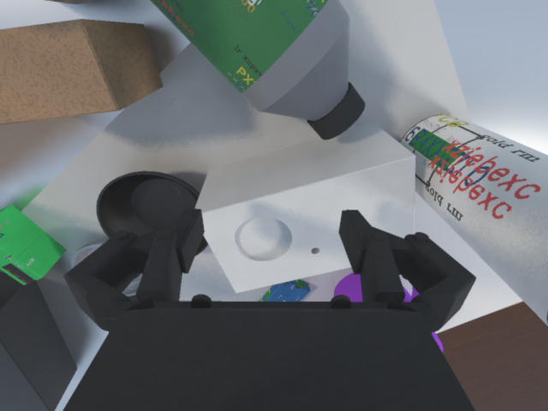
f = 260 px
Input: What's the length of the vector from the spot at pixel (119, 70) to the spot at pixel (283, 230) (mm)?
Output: About 114 mm.
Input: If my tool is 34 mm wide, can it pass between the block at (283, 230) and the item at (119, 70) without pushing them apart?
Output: Yep.
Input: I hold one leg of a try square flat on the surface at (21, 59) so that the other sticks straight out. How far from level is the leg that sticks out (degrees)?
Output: About 90°.
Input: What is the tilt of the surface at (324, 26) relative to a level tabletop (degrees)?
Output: About 32°.
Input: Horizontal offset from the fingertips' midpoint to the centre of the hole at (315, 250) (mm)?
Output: About 53 mm.
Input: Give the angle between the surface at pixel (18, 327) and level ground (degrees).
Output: About 90°.
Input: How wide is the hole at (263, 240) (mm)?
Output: About 35 mm.
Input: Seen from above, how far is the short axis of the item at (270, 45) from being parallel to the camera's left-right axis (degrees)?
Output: About 40°.
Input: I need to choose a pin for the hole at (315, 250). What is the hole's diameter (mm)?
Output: About 5 mm.
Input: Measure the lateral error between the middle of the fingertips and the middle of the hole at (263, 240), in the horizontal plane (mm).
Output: About 35 mm.
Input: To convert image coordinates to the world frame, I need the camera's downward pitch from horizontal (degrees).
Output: About 57°.
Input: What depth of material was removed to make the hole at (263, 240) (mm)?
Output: About 3 mm.
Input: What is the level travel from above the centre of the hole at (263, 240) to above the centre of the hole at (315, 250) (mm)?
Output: About 34 mm.
